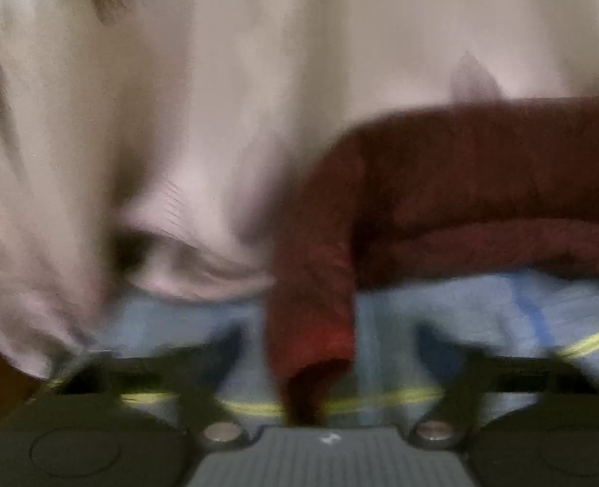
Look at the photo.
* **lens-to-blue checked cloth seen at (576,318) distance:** 15.5 cm
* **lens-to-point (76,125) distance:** 30.6 cm
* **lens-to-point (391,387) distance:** 16.4 cm
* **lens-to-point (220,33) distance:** 23.4 cm
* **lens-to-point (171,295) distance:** 29.7 cm
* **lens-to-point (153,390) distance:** 7.7 cm
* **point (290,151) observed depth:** 26.1 cm
